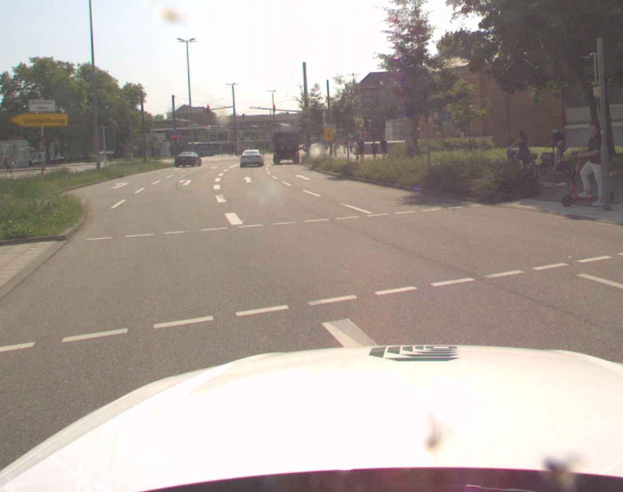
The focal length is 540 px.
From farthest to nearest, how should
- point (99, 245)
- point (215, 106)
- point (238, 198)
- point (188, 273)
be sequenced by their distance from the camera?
point (215, 106) → point (238, 198) → point (99, 245) → point (188, 273)

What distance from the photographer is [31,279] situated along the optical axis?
773cm

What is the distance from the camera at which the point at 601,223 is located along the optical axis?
30.0 ft

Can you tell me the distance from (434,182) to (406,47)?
499 cm

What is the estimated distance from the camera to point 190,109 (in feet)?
190

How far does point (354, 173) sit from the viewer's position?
24947 mm

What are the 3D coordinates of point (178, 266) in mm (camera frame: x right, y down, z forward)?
(-1727, 223, 7918)

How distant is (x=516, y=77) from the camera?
21.4 metres

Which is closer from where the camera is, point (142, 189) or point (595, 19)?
point (595, 19)

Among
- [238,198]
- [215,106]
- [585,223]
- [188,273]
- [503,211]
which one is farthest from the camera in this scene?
[215,106]

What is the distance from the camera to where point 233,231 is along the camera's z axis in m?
10.9

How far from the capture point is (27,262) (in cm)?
894

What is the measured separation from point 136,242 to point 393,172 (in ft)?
38.6

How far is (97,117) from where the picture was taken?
50.3ft

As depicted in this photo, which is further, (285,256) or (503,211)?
(503,211)

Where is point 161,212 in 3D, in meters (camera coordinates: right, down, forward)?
(-3.77, -0.94, 15.02)

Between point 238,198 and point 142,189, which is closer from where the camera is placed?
point 238,198

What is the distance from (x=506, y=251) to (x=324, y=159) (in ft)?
102

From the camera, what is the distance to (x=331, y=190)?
19641 millimetres

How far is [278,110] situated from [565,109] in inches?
1322

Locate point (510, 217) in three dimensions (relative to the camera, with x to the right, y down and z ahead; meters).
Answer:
(4.05, -0.51, 10.46)

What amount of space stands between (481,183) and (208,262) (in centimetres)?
792

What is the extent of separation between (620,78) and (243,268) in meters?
15.8
